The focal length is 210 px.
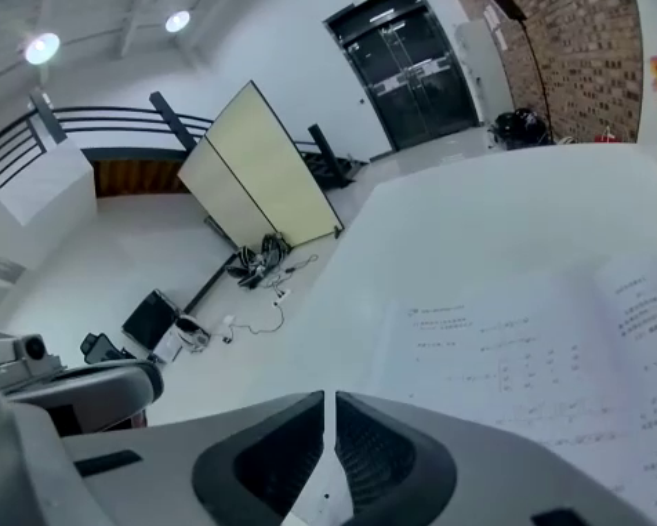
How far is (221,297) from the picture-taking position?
9.945 feet

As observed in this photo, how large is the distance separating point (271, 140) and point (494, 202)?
2247mm

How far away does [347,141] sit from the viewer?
4.748 m

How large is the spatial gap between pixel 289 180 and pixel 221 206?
121.2cm

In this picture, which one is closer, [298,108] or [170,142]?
[170,142]

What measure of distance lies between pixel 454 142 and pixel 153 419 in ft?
19.711

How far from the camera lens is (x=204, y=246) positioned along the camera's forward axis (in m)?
3.990

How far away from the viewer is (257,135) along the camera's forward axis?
1.989 m

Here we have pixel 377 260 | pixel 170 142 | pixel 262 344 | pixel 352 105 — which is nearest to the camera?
pixel 377 260

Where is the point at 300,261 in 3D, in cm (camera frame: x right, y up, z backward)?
(-33.2, 2.0, -243.1)

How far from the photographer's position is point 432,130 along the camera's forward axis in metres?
3.945

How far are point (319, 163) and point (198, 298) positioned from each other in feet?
12.376

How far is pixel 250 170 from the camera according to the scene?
7.491ft

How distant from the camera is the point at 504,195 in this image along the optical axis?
257mm

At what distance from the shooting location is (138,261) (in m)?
2.938

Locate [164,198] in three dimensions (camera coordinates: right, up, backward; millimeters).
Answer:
(-3220, 1384, -3500)

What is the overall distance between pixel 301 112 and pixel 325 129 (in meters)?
0.698

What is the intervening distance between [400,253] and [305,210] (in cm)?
227.1

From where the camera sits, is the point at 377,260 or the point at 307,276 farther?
the point at 307,276

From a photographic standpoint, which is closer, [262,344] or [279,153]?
[262,344]

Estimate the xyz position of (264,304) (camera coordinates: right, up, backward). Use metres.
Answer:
(-0.679, -0.427, -2.102)

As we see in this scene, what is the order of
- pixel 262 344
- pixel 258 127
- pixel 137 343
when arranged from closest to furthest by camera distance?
1. pixel 262 344
2. pixel 258 127
3. pixel 137 343

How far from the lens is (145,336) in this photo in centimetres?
245.2
